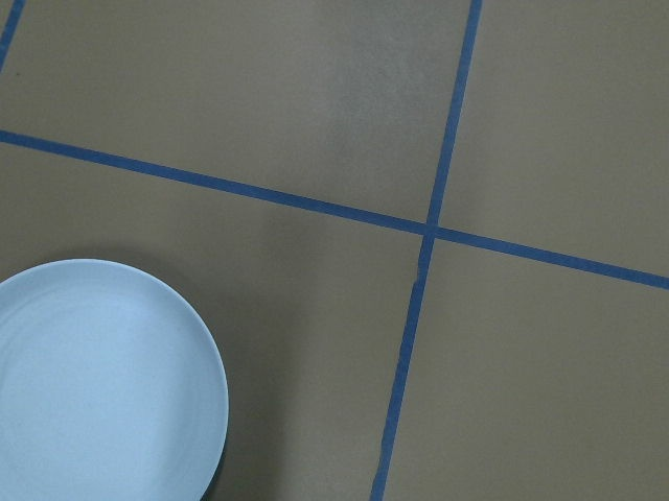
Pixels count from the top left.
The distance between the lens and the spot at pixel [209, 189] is 41.2 cm.
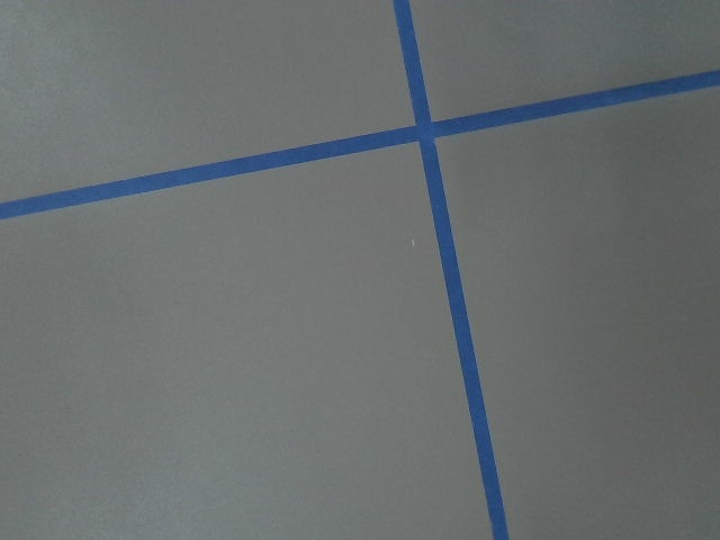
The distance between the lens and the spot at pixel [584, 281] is 33.2 cm.
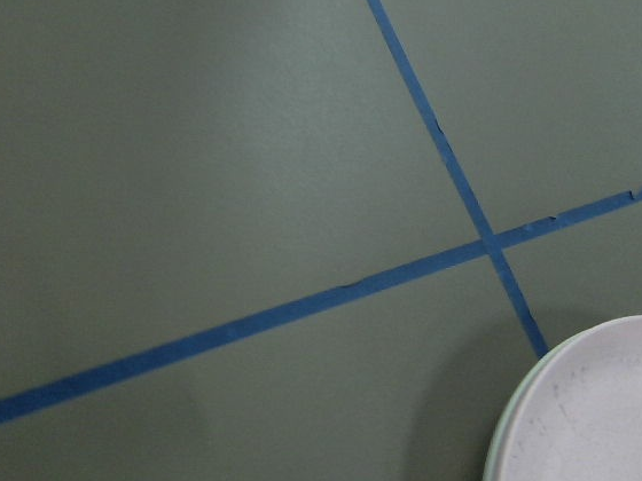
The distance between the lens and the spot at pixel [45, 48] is 27.1 cm.
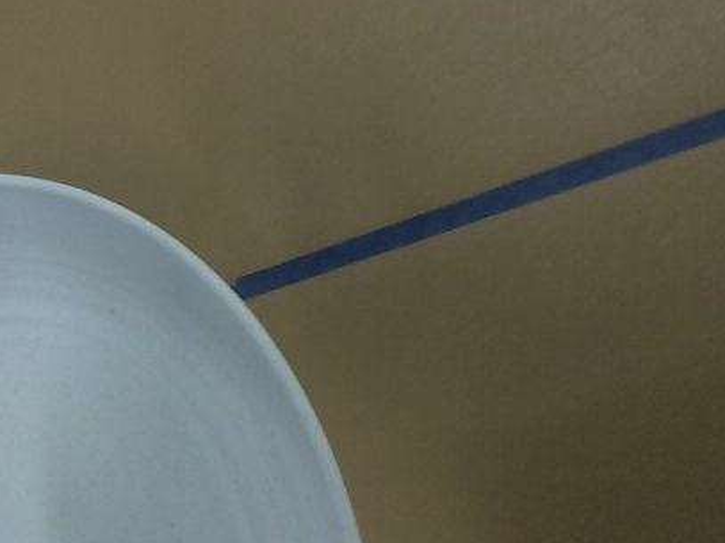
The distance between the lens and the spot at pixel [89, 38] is 38.5 cm.
